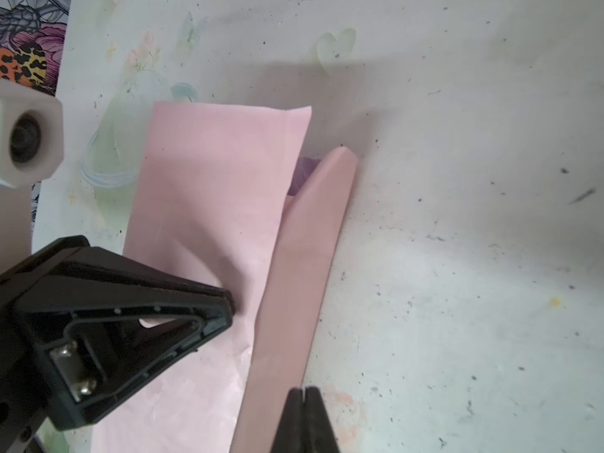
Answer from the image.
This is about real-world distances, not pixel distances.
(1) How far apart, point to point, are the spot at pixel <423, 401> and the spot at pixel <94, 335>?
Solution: Approx. 7.0 inches.
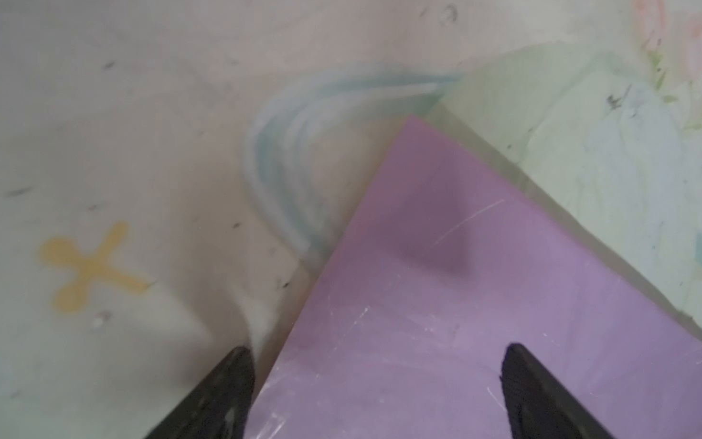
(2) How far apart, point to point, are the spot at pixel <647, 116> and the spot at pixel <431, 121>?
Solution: Approx. 4.6 inches.
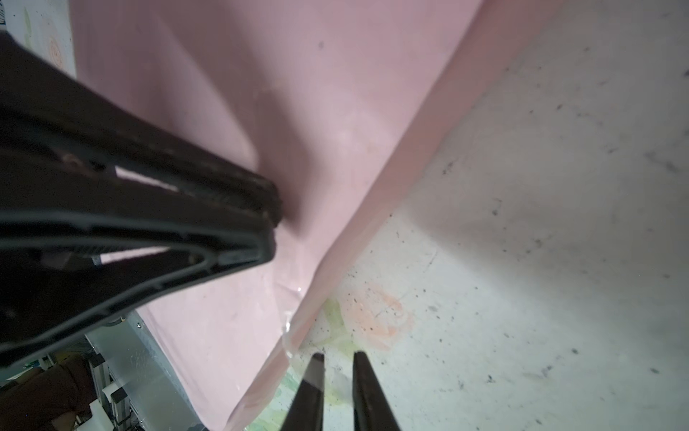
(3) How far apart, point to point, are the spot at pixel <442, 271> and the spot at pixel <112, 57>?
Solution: Approx. 6.3 inches.
